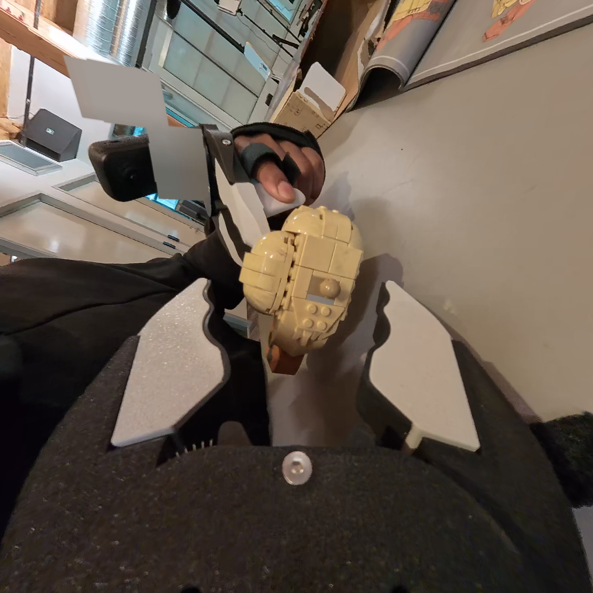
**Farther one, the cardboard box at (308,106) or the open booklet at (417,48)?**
cardboard box

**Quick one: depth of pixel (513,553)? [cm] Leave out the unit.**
4.0

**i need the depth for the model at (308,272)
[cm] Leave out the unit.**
12.7

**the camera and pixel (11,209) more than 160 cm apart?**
Yes

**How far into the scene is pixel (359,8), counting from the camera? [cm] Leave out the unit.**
46.1

